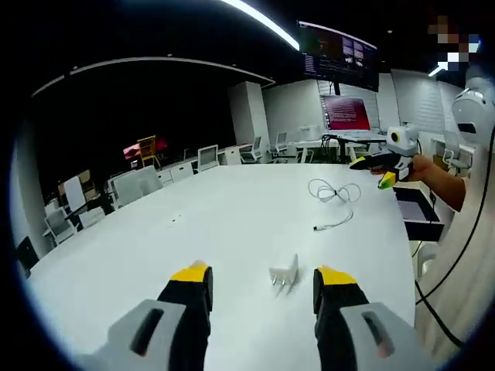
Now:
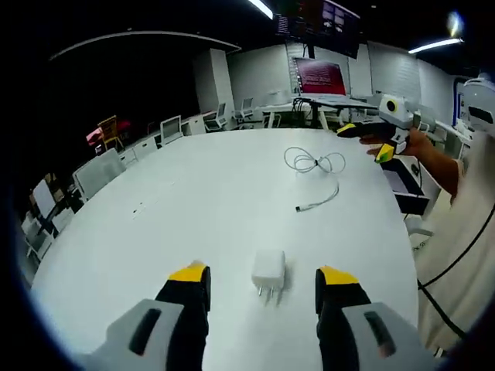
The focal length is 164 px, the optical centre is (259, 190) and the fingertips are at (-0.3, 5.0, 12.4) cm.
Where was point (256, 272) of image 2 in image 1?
[272, 266]
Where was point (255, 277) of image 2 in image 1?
[272, 269]
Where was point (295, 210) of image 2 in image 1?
[313, 229]
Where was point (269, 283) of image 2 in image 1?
[282, 274]
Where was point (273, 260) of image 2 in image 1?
[287, 258]
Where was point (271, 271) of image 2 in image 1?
[285, 265]
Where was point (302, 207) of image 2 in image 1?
[319, 227]
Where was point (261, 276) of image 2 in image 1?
[277, 268]
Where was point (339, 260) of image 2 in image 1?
[344, 268]
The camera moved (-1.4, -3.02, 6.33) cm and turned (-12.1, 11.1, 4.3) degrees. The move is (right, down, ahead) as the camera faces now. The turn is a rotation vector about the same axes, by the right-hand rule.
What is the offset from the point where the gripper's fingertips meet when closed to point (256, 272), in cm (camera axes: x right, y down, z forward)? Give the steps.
Match in image 1: (272, 266)
Lens distortion: small
Without the rotation = (272, 266) rotated by (12.1, -11.1, -4.3) degrees = (244, 227)
Shift in y = 227 - 272 = -45 px
Pixels from centre = 227 - 190 = 37 px
Depth = (focal length × move down - pixels from centre × move ahead) / shift = (164 × (-3.02) - 37 × 6.33) / (-45) = (-495.28 - 234.21) / (-45) = -729.49 / (-45) = 16.2 cm
Right of the camera ≈ -0.3 cm
Down from the camera ≈ 8.9 cm
Offset = (right, down, depth) - fingertips = (-0.3, 8.9, 16.2) - (-0.3, 5.0, 12.4) = (0.0, 3.9, 3.8) cm
Would closing now pinch that exact spot? no
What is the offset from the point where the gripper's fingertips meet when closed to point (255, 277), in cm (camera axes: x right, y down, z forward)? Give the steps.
Match in image 1: (272, 269)
Lens distortion: small
Without the rotation = (272, 269) rotated by (12.1, -11.1, -4.3) degrees = (244, 230)
Shift in y = 230 - 277 = -47 px
Pixels from centre = 230 - 190 = 40 px
Depth = (focal length × move down - pixels from centre × move ahead) / shift = (164 × (-3.02) - 40 × 6.33) / (-47) = (-495.28 - 253.2) / (-47) = -748.48 / (-47) = 15.9 cm
Right of the camera ≈ -0.4 cm
Down from the camera ≈ 9.4 cm
Offset = (right, down, depth) - fingertips = (-0.4, 9.4, 15.9) - (-0.3, 5.0, 12.4) = (-0.1, 4.4, 3.5) cm
Would closing now pinch that exact spot? no
